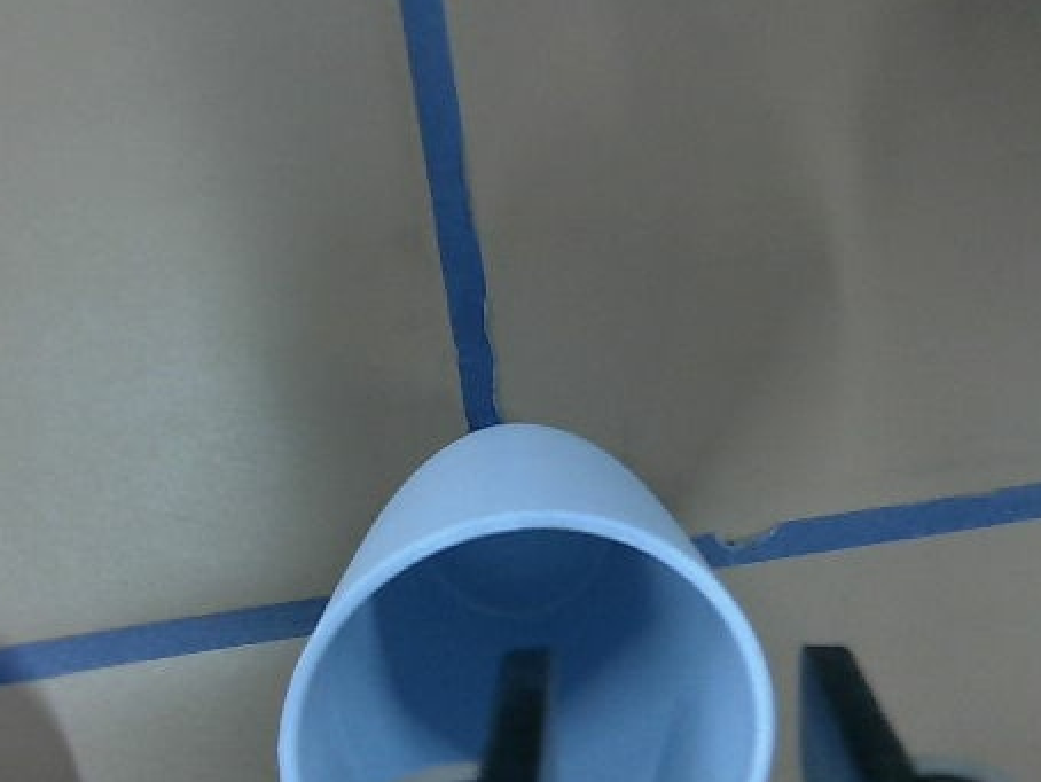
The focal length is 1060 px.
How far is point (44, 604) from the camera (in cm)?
26.4
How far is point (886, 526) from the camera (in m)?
0.274
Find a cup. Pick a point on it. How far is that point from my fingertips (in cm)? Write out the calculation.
Where the fingertips would meet: pixel (675, 711), depth ≈ 16.0 cm
Cup: pixel (656, 778), depth ≈ 20.0 cm
Forward = object depth - fingertip depth = 20.0 - 16.0 = 4.0 cm
Right of the fingertips ≈ 0.0 cm
Down from the fingertips ≈ 2.7 cm
Straight-line distance = √(forward² + right² + down²) = √(4.0² + 0.0² + 2.7²) = 4.8 cm
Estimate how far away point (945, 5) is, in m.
0.250
